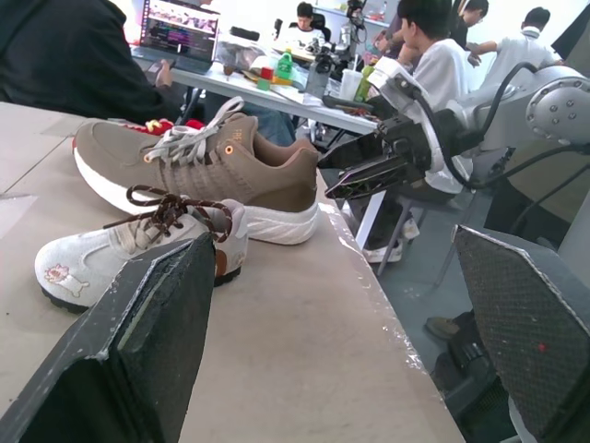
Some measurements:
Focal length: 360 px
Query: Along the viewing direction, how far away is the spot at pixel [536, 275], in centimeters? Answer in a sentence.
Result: The estimated depth of the spot at pixel [536, 275] from the camera is 6.9 centimeters.
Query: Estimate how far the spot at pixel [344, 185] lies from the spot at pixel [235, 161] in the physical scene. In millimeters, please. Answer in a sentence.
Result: The spot at pixel [235, 161] and the spot at pixel [344, 185] sit about 122 millimeters from each other.
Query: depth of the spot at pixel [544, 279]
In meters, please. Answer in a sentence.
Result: Looking through the camera, the spot at pixel [544, 279] is about 0.067 meters away.
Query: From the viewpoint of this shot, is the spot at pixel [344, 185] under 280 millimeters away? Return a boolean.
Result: false
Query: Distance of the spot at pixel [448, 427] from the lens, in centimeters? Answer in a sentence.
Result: The spot at pixel [448, 427] is at a depth of 25.0 centimeters.
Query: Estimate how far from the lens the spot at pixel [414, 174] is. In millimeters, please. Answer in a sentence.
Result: The estimated depth of the spot at pixel [414, 174] from the camera is 377 millimeters.
